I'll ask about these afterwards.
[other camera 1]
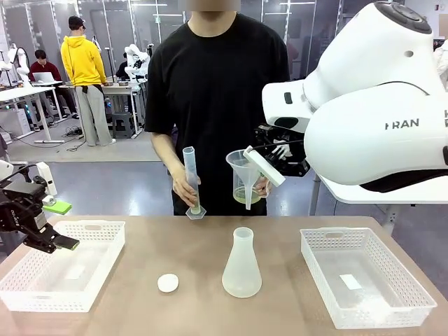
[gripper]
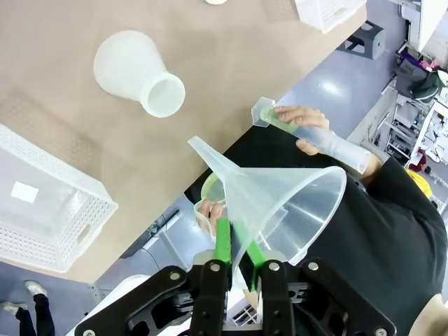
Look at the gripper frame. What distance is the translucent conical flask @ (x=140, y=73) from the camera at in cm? Close to 25.2 centimeters.
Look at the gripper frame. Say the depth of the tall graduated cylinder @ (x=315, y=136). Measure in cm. Approximately 45.2 centimeters.
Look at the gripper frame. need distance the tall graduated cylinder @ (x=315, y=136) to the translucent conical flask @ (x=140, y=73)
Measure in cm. Best guess: 33.2 centimeters.
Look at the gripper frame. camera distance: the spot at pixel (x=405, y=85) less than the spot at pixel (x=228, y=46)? no
